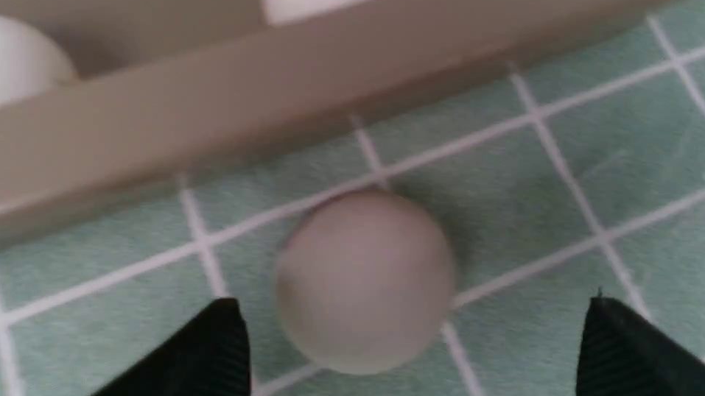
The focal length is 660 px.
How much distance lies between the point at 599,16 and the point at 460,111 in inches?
3.79

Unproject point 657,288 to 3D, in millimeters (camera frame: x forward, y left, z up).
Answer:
(168, -79, -24)

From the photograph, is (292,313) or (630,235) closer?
(292,313)

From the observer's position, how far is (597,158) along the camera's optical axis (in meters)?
0.179

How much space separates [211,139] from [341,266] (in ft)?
0.196

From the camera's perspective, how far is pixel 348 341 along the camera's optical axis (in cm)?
13.0

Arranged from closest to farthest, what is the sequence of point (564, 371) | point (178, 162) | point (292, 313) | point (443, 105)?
point (178, 162) < point (292, 313) < point (564, 371) < point (443, 105)

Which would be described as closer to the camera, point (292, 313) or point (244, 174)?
point (292, 313)

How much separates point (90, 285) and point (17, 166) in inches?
3.66

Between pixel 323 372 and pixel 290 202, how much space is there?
43 millimetres

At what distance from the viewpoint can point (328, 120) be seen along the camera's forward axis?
85 mm

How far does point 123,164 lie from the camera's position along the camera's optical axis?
0.077 metres

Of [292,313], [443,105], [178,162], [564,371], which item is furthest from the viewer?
[443,105]

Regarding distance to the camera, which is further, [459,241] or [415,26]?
[459,241]

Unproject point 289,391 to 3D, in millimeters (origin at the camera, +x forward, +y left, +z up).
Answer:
(157, 14, -45)

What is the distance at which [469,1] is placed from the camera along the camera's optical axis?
3.34 inches

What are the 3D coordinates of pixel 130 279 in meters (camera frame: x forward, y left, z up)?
(0.164, 0.053, -0.019)

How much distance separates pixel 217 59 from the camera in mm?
82

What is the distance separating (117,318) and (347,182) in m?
0.063

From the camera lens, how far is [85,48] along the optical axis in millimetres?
181

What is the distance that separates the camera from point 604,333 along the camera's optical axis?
0.338ft

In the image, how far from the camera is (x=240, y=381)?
0.114 metres

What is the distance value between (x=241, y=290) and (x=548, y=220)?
0.080 m
